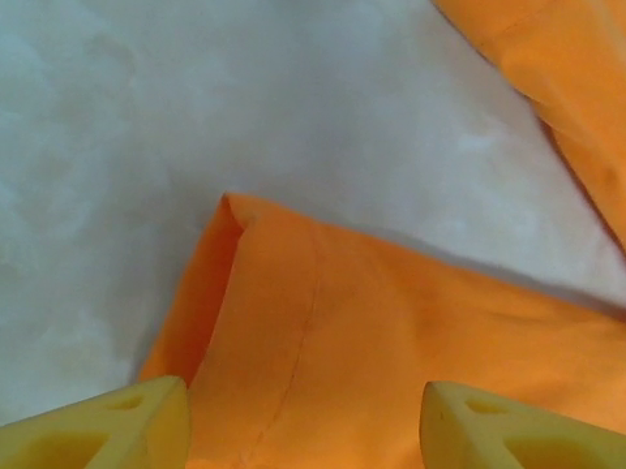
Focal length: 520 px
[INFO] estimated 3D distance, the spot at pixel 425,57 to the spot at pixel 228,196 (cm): 6.9
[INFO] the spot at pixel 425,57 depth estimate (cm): 14.3
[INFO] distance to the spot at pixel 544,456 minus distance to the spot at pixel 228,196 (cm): -4.8
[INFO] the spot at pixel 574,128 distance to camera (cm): 14.3
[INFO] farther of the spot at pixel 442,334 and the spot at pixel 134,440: spot at pixel 442,334
